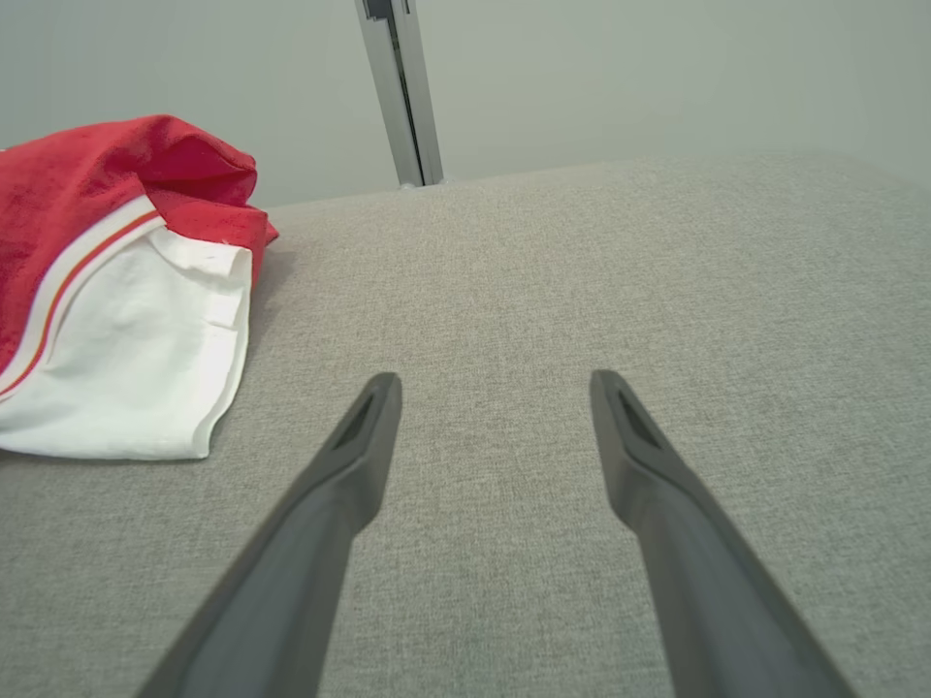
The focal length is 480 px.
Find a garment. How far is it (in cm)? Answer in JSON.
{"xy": [62, 250], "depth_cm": 22.0}
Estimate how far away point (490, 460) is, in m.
0.195
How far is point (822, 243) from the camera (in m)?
0.285
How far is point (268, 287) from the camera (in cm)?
30.6
